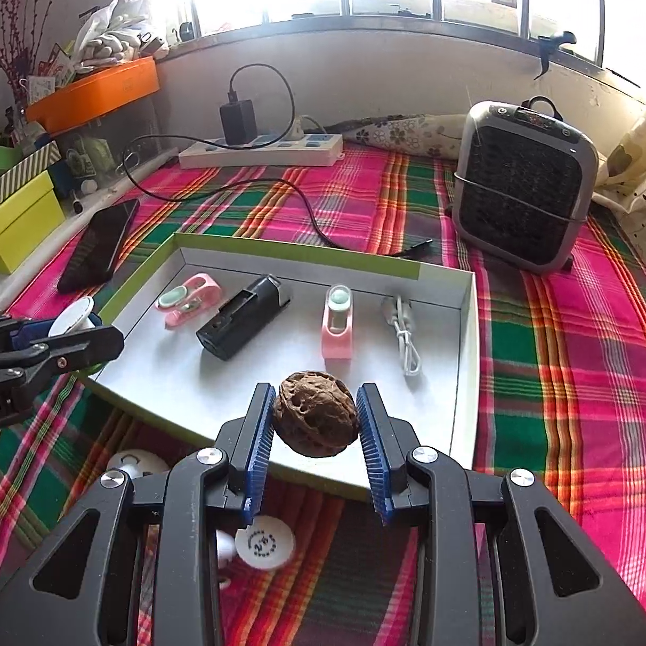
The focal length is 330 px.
Query: Would swinging the camera right bring the pink clip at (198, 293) closer to the middle of the image?
Result: no
Query: In image pixel coordinates, with x growing rightward, does the pink clip have a smaller x value than the power strip?
Result: yes
Query: Subtracting the camera distance of the pink clip from that of the power strip, is the result positive or negative?
Result: positive
Query: If a portrait-mode effect kept the foreground crisp and blurred the background, which of the wrinkled brown walnut or the pink clip would end up sharper?
Result: the wrinkled brown walnut
Query: If you moved straight from the lens to each object at the same pace, which trip, to the power strip or the wrinkled brown walnut, would be slower?
Result: the power strip
Query: If the photo were rotated 90 degrees clockwise, which would be further left: the wrinkled brown walnut or the pink clip?
Result: the wrinkled brown walnut
